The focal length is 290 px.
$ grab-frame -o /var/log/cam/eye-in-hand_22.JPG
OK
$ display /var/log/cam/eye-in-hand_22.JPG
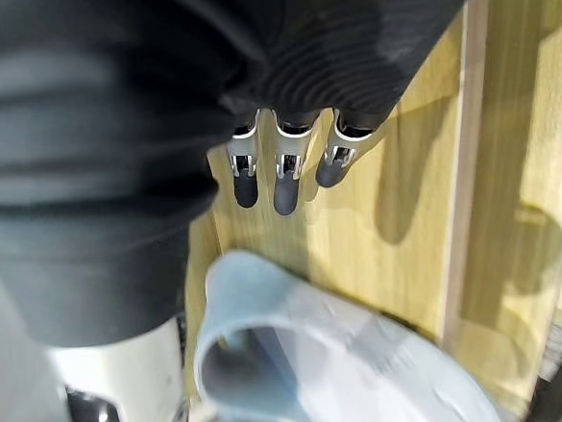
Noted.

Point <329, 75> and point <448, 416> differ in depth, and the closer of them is point <329, 75>.
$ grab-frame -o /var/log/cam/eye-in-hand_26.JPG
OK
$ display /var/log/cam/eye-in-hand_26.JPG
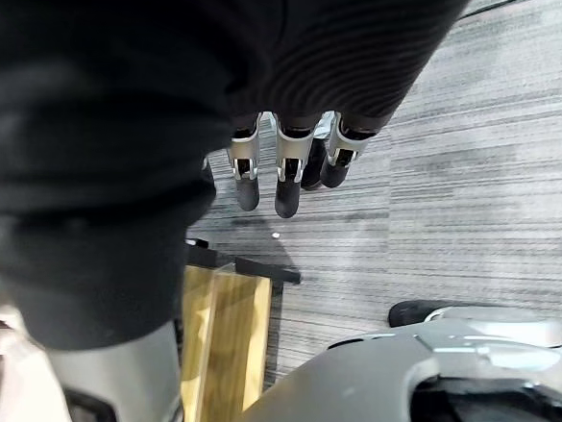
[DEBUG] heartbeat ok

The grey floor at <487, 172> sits 52.8 centimetres from the camera.
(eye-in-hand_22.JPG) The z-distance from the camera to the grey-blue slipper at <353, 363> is 15.0 centimetres.
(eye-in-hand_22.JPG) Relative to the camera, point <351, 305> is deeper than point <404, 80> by 9.4 centimetres.
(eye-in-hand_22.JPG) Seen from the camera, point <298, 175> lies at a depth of 14.4 centimetres.
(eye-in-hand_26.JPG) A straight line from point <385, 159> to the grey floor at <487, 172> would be 17.4 centimetres long.
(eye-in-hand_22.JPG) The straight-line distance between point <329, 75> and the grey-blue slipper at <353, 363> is 14.3 centimetres.
